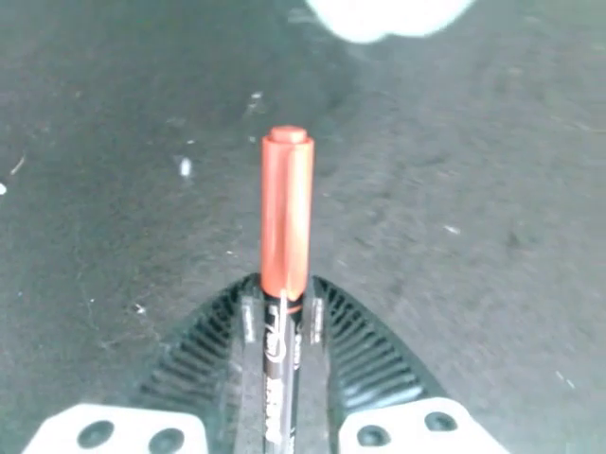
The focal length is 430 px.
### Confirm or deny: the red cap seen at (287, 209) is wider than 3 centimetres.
No.

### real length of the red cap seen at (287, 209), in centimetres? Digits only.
4.9

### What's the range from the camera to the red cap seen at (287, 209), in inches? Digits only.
4.7

